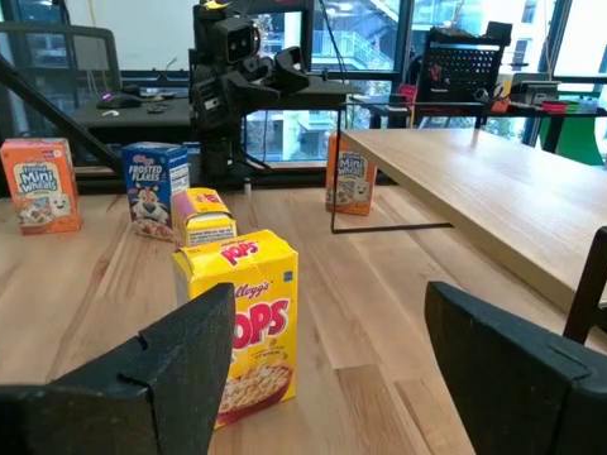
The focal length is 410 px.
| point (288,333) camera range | 284 millimetres |
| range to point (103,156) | 681 millimetres |
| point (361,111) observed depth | 2742 millimetres |
